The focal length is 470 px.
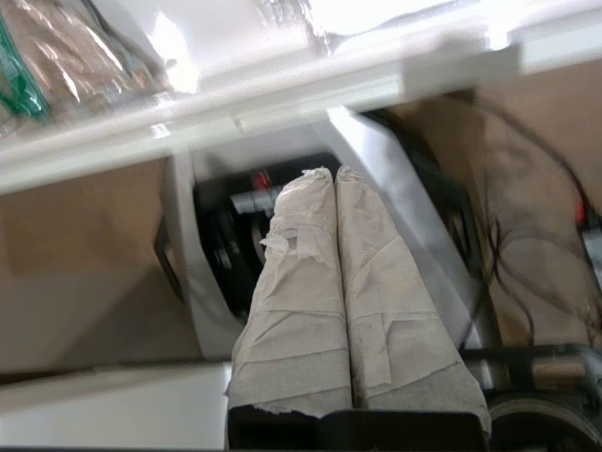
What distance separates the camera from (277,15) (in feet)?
1.612

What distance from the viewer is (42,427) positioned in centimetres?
28.5

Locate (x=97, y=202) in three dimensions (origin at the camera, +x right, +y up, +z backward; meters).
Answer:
(-0.531, 0.062, -1.224)

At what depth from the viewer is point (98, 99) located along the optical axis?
55.2 centimetres

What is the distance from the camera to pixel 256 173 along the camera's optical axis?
754 mm

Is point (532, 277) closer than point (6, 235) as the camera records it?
Yes

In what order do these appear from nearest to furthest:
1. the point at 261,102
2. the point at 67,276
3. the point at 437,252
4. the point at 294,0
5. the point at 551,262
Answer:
the point at 261,102
the point at 294,0
the point at 437,252
the point at 551,262
the point at 67,276

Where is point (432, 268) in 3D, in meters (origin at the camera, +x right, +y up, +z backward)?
(0.206, -0.066, -0.742)

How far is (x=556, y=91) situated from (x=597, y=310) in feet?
1.492

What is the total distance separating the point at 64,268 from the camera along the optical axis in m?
1.392

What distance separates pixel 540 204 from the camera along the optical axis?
2.972 ft

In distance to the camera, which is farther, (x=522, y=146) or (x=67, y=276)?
(x=67, y=276)

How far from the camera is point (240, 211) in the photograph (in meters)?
0.802

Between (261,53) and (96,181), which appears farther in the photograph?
(96,181)

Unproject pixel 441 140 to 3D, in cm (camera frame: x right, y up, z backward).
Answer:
(26.8, 16.3, -90.0)

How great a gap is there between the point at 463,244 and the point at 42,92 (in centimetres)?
63.2

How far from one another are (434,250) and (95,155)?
524 millimetres

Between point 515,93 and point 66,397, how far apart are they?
81.2cm

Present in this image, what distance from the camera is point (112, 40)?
1.788 ft

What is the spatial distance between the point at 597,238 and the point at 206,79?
0.770 m

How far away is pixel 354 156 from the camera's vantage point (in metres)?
0.692

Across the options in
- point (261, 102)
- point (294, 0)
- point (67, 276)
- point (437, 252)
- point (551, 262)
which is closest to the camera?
point (261, 102)

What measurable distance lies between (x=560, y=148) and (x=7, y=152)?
2.804 feet
